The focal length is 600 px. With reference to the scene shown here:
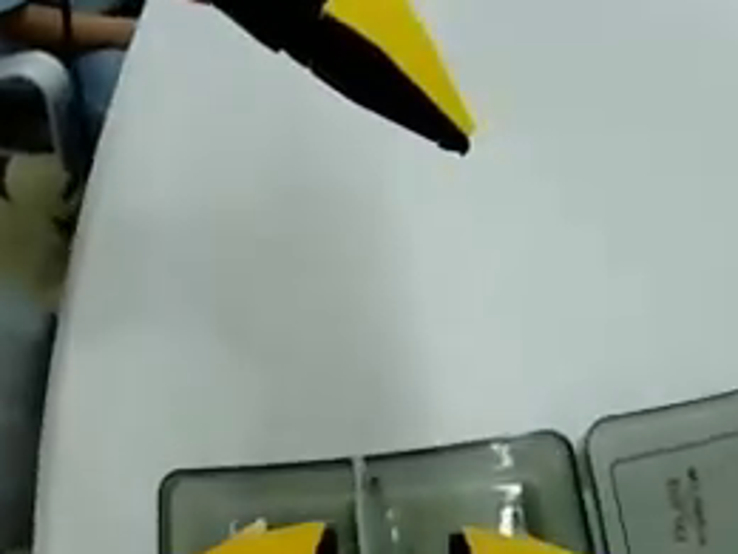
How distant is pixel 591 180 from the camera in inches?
9.96

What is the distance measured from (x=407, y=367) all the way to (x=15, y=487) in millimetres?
178

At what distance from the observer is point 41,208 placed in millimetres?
1317

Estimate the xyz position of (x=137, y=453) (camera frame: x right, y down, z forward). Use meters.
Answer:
(-0.088, 0.067, 0.210)

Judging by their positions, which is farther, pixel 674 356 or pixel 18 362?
pixel 18 362

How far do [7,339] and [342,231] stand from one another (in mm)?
157

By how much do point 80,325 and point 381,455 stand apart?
16.0cm

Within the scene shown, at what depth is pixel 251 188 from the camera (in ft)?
0.899

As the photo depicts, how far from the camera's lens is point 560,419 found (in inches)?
7.82

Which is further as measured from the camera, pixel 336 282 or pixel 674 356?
pixel 336 282

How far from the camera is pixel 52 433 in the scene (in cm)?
21.8

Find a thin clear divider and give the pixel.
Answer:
(370, 549)

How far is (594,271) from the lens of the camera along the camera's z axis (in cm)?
22.8

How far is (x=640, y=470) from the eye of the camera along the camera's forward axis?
6.20 inches

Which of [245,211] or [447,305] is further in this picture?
[245,211]

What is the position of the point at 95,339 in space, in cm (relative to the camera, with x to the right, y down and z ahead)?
(-11.9, 2.7, 24.0)

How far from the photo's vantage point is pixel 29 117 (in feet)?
2.929

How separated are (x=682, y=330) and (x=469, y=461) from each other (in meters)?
0.111
